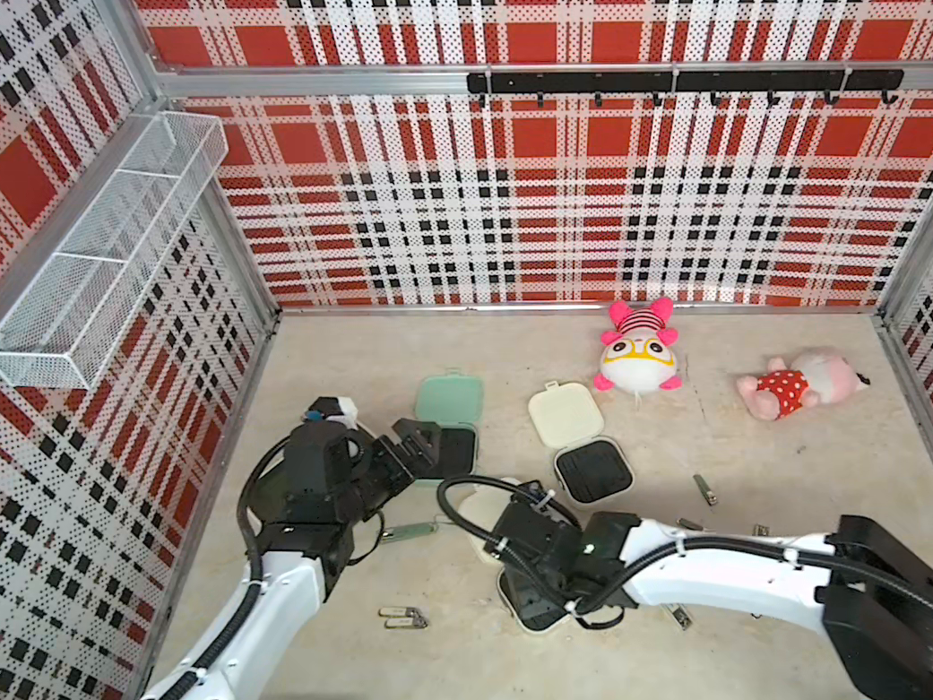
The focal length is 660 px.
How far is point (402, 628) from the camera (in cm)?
86.3
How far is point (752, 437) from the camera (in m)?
1.06
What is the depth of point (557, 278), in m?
1.25
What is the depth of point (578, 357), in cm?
116.3
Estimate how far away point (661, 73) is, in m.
0.90
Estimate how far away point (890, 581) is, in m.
0.51
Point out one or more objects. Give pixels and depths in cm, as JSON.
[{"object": "pink strawberry plush toy", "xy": [781, 393], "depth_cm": 103.6}, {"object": "pink owl plush toy", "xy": [638, 354], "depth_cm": 106.5}, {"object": "black hook rail", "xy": [597, 84], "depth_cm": 90.0}]
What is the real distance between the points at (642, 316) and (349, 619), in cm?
65.5
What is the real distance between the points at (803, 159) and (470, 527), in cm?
79.5
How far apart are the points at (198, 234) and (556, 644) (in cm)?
83.9
